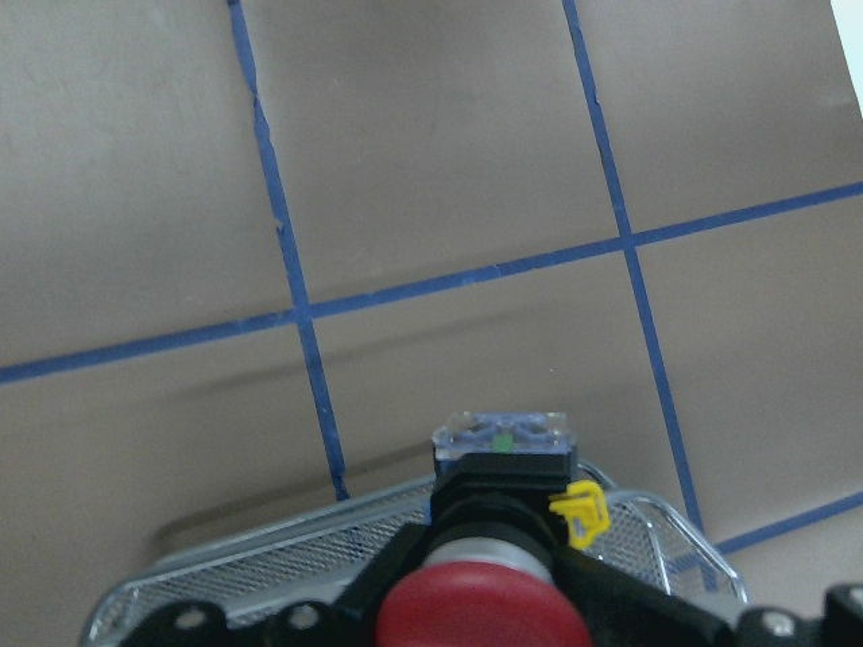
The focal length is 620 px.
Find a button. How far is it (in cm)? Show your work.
Pixel: (480, 603)
Endpoints: (382, 603), (571, 603)
Size in pixels = 571 - 382 = 189 px
Real size ~ 3.4 cm
Distance = focal length * real size / size in pixels = 620 * 3.4 / 189 = 11.2 cm
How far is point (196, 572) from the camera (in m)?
0.357
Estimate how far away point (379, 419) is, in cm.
39.5
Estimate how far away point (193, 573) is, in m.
0.357
